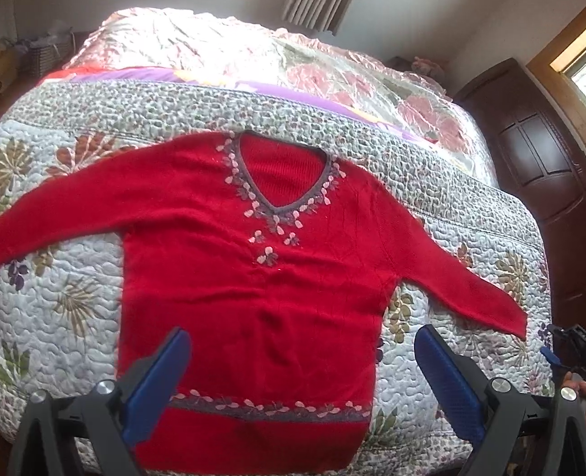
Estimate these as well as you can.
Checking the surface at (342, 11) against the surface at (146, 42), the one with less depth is the surface at (146, 42).
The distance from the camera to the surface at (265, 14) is 1.386 m.
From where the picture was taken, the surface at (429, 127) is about 1.065 m away.
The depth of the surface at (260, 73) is 0.952 m.
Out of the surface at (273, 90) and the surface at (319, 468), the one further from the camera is the surface at (273, 90).
